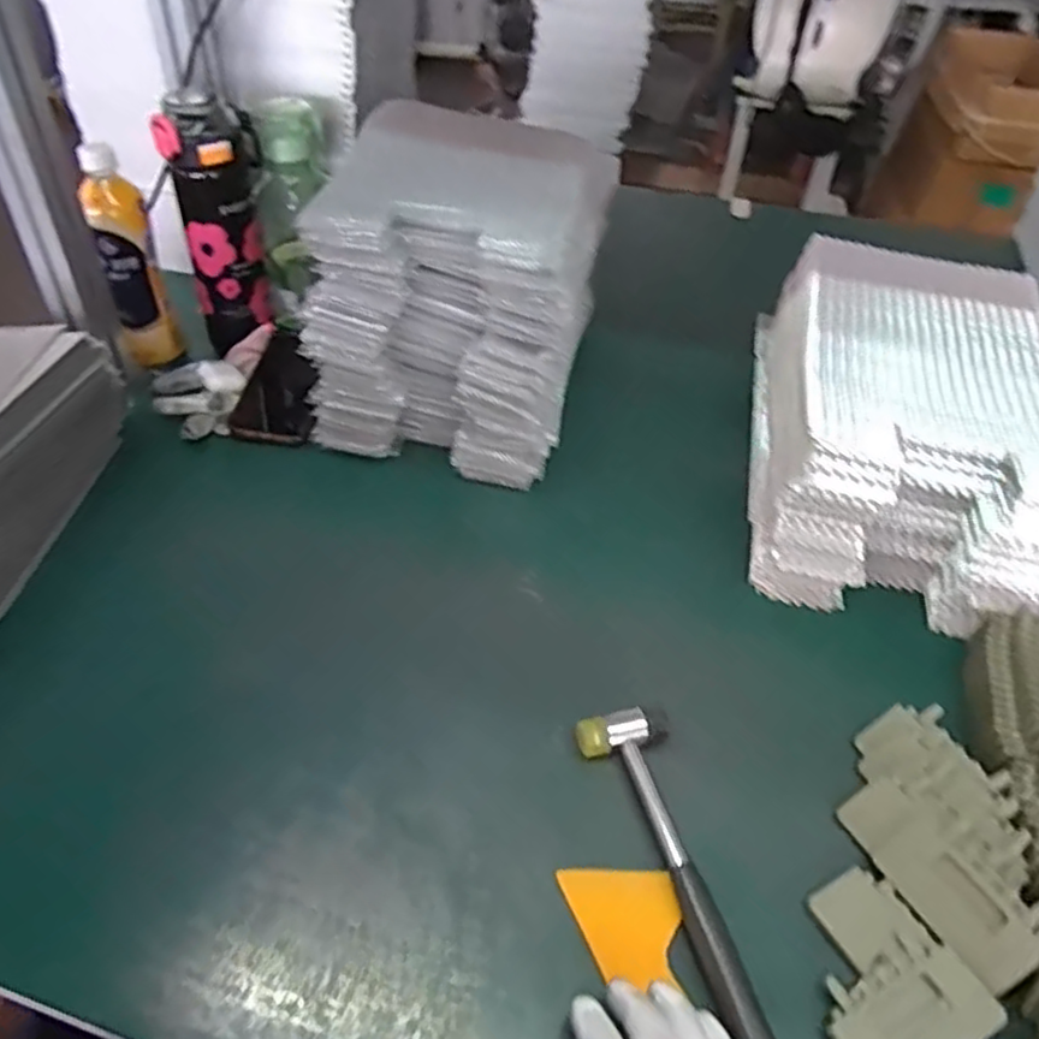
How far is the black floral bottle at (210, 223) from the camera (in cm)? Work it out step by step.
Endpoints: (179, 88), (249, 335)
Actual span ≈ 25.7 cm
Span in pixels = √((249 − 179)² + (335 − 88)²) = 257 px
Focal length ≈ 790 px
Distance = focal length × actual span / span in pixels = 790 × 25.7 / 257 = 79.0 cm
